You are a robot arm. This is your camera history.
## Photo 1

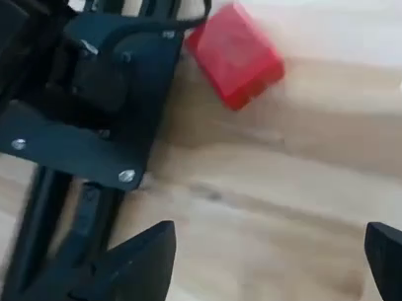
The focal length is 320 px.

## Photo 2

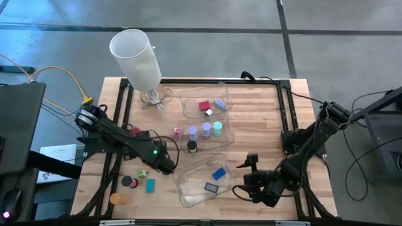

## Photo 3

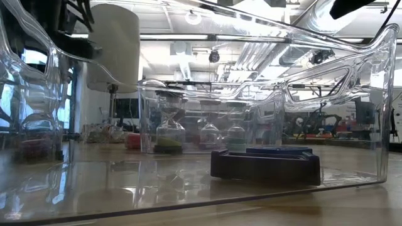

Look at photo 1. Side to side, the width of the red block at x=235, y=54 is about 5 centimeters.
